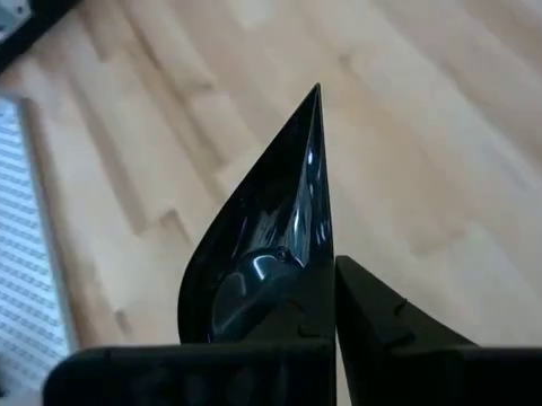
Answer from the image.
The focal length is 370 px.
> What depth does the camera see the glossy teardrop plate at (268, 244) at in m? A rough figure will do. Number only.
0.12
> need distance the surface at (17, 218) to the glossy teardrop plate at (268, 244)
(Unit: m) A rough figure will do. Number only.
0.34
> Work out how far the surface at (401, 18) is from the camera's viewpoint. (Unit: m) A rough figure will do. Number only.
0.26
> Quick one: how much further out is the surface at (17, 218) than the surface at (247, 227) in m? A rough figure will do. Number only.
0.24
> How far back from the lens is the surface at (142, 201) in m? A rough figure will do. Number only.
0.32
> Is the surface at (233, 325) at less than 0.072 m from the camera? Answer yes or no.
no
